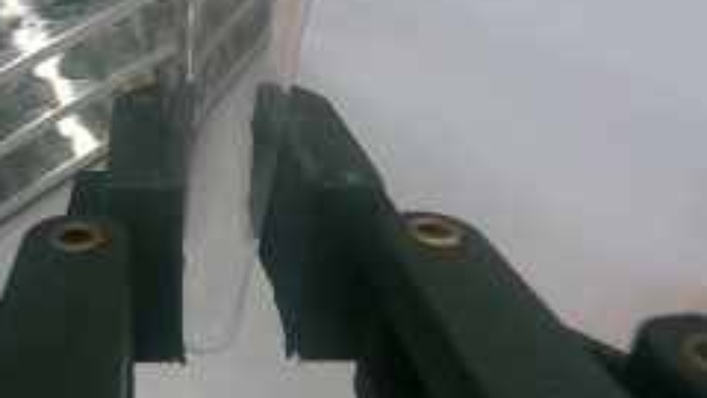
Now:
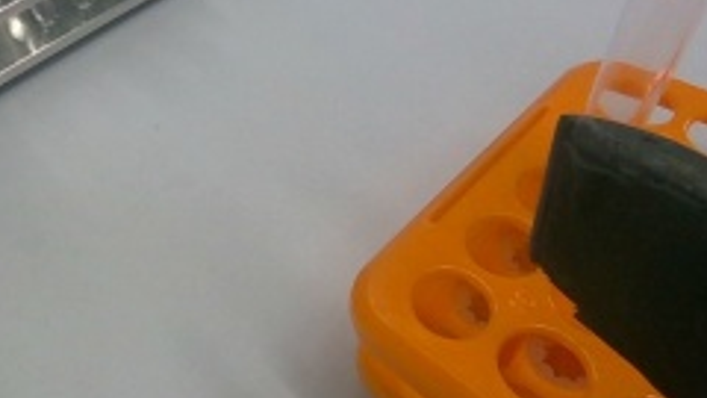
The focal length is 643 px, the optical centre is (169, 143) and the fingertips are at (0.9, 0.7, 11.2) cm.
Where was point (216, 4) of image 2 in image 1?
[319, 72]
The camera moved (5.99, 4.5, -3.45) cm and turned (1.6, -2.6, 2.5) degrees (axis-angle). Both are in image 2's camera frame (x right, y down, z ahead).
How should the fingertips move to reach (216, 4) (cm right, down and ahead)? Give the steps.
Match in image 1: (319, 72)
Lens distortion: small
Corrected for the turn = (319, 72) rotated by (-1.6, 2.6, -2.5) degrees = (347, 82)
Shift in x = 347 − 216 = 131 px
Pixels from centre = 347 − 169 = 178 px
Depth = (focal length × move right − pixels from centre × move ahead) / shift = (643 × 5.99 − 178 × (-3.45)) / 131 = (3851.57 − (-614.1)) / 131 = 4465.67 / 131 = 34.1 cm
Right of the camera = (x − centre x) × depth / focal length = (216 − 169) × 34.1 / 643 = 2.5 cm
Down from the camera = (y − centre y) × depth / focal length = (4 − 143) × 34.1 / 643 = -7.4 cm
Offset = (right, down, depth) − fingertips = (2.5, -7.4, 34.1) − (0.9, 0.7, 11.2) = (1.6, -8.1, 22.9) cm
Between the fingers? no
